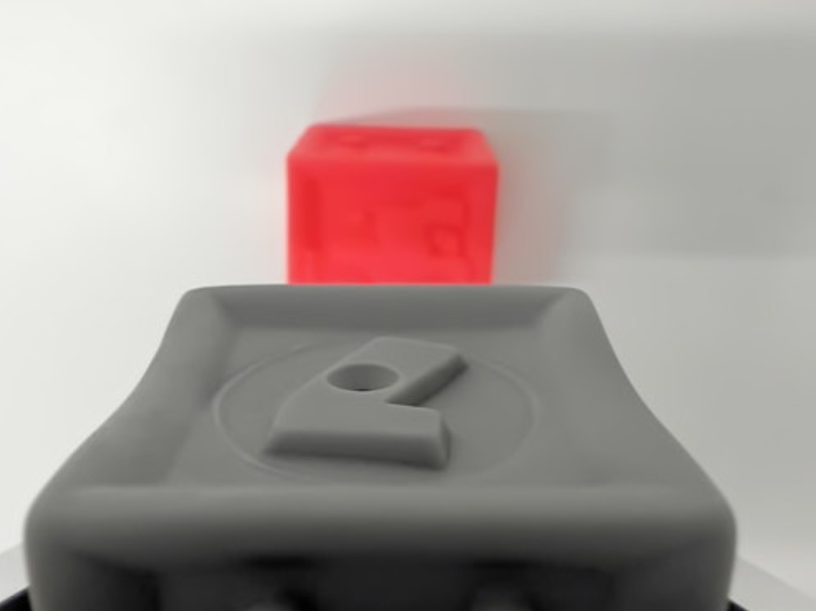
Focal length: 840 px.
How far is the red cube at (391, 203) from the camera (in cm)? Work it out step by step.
Actual size ≈ 5.2 cm
Edges: (288, 203), (494, 203)
Apparent size = 494 - 288 = 206 px
Depth = focal length * actual size / apparent size = 840 * 5.2 / 206 = 21.2 cm
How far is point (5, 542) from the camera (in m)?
0.300
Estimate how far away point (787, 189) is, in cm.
26.3
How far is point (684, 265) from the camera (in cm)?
27.0
